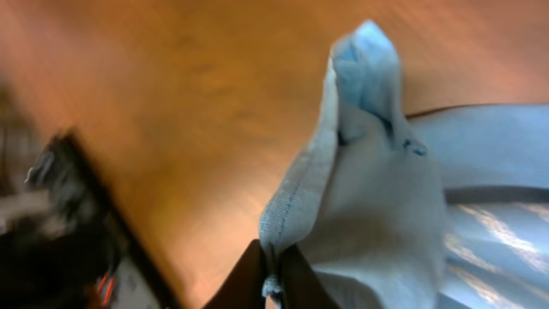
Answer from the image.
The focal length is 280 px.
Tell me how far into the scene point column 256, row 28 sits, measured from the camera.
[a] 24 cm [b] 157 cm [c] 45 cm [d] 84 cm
a
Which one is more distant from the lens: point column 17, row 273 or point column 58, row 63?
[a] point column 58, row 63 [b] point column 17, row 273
a
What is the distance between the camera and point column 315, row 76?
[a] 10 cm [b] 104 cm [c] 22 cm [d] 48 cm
c
